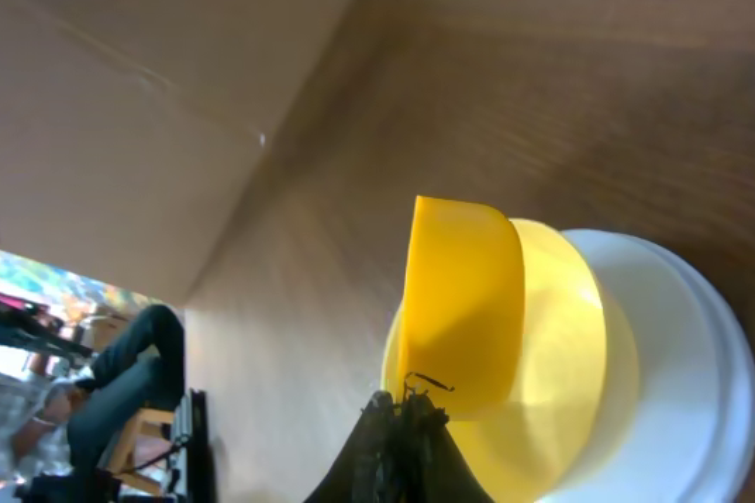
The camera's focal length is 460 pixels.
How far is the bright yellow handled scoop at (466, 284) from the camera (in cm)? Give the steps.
True span ~ 5.9 cm
Edges: (450, 413), (476, 204)
Span in the image = sqrt((476 - 450)**2 + (413 - 204)**2) = 211 px
Distance from the camera = focal length * true span / span in the image = 460 * 5.9 / 211 = 12.9 cm
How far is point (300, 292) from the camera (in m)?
0.542
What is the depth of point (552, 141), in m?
0.320
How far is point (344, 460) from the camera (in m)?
0.066
